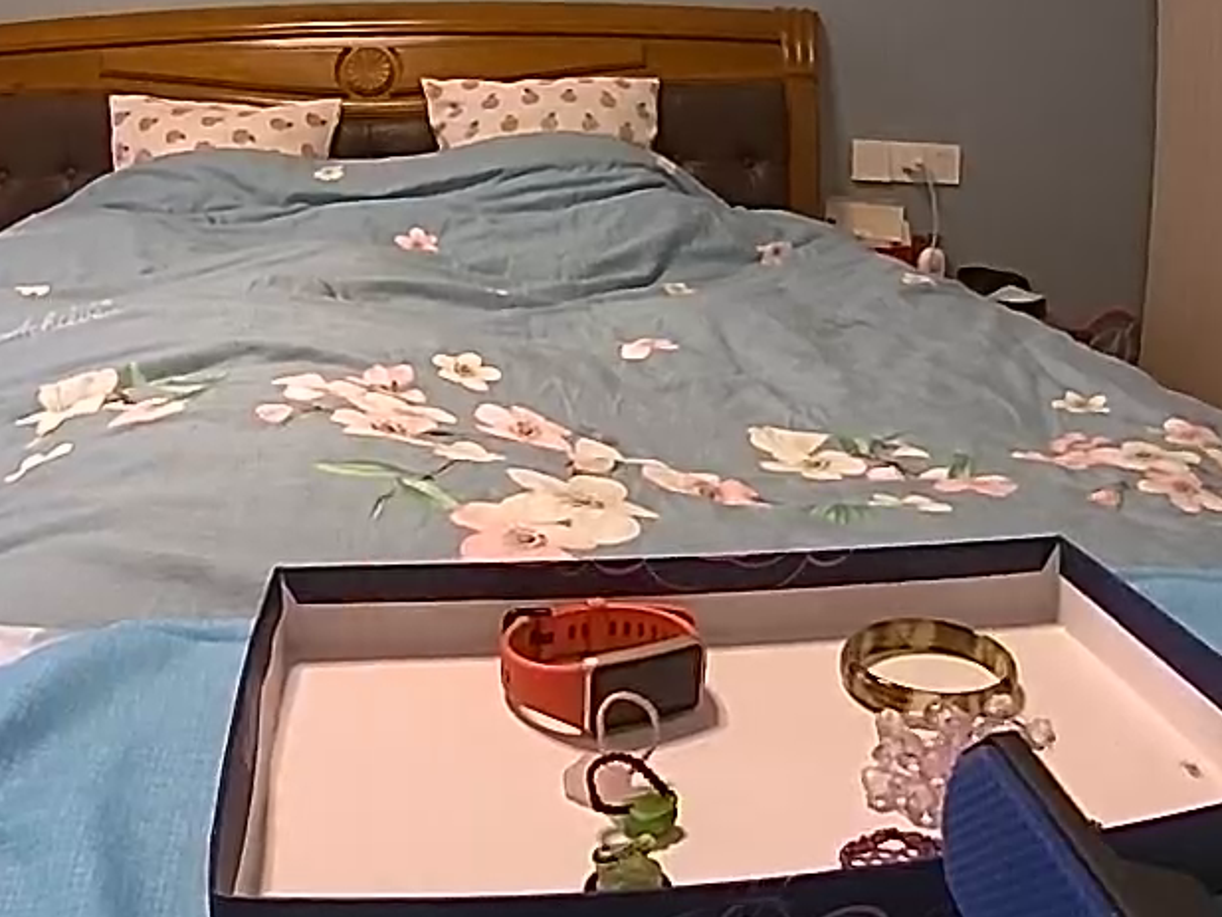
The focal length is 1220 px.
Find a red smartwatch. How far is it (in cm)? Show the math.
Pixel: (553, 682)
Edges: (502, 669), (704, 669)
Span in pixels = 704 − 502 = 202 px
Physical span ≈ 6.3 cm
Depth = focal length × physical span / span in pixels = 1220 × 6.3 / 202 = 38.0 cm
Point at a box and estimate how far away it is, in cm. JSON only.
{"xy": [399, 850], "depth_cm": 30.6}
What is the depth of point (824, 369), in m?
1.214
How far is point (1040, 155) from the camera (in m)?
2.458
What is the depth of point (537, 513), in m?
0.695
